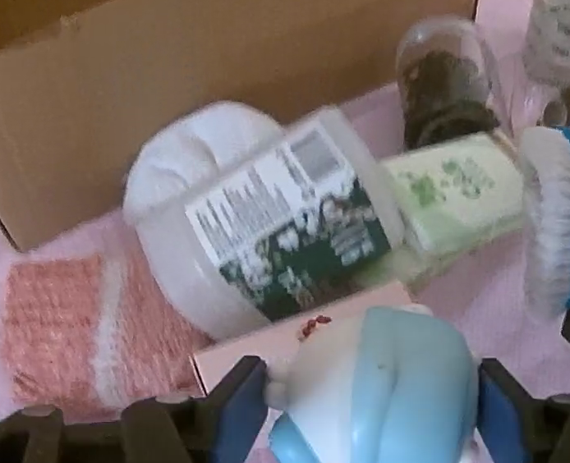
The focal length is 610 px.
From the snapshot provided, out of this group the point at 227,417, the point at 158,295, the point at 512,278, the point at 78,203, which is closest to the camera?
the point at 227,417

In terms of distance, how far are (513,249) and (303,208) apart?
11.1cm

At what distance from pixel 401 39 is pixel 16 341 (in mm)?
230

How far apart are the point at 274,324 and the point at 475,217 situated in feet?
0.271

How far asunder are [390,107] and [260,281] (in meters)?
0.155

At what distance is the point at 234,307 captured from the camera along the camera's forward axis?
0.200m

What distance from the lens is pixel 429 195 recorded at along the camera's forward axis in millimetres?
217

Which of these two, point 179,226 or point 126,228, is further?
point 126,228

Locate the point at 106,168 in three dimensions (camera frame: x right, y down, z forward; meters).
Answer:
(-0.080, -0.027, 0.262)

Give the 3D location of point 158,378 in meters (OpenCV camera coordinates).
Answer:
(-0.044, 0.049, 0.201)

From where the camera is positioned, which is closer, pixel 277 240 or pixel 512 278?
pixel 277 240

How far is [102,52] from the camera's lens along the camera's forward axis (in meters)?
0.221

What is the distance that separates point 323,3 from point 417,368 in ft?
0.619

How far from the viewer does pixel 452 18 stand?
0.930 ft

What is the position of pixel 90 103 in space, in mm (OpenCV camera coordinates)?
(-79, -51, 235)

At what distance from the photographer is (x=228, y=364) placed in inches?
7.43

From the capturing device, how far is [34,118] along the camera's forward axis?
226mm

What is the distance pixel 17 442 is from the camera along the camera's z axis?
87 mm

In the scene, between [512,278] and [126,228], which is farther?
[126,228]

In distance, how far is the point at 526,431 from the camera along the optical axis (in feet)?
0.297

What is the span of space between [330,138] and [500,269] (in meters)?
0.101

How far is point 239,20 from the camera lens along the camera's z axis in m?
0.242

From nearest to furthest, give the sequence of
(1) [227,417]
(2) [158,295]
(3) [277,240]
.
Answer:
1. (1) [227,417]
2. (3) [277,240]
3. (2) [158,295]
